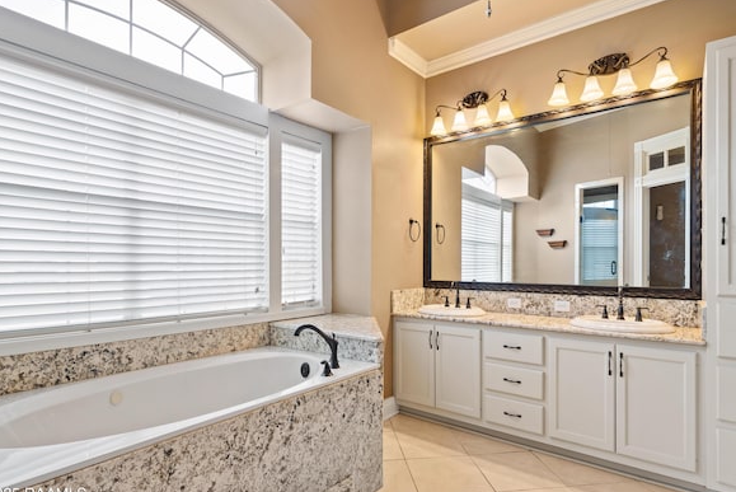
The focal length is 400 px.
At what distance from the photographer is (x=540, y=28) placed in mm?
2992

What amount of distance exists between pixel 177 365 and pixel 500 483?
6.31 feet

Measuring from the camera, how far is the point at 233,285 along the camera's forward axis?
8.50 ft

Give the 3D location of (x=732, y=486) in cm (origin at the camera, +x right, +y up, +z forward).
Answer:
(183, -120, 192)

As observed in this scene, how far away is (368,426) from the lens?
2062 millimetres

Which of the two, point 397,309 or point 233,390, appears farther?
point 397,309

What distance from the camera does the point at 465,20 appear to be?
3.02 m

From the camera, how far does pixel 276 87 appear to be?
2.77 metres

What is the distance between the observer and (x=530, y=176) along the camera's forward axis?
3.10 meters

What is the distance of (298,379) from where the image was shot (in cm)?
238

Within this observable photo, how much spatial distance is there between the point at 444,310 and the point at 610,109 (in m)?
1.88

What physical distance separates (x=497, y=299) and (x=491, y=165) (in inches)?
44.1

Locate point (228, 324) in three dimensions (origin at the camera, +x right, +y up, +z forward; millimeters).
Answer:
(-873, -495, 2509)

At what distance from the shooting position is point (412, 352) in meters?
3.17

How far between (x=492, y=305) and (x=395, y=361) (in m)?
0.92

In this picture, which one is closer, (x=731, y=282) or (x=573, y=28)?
(x=731, y=282)

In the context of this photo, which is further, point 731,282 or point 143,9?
point 143,9

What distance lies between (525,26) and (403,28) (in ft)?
3.10

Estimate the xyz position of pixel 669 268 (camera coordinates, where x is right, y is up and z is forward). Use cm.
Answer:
(192, -15, 247)

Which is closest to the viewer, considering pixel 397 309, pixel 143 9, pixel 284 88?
pixel 143 9

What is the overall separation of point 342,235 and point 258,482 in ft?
6.42

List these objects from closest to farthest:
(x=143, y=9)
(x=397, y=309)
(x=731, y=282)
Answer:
(x=731, y=282) → (x=143, y=9) → (x=397, y=309)

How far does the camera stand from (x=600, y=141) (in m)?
2.77
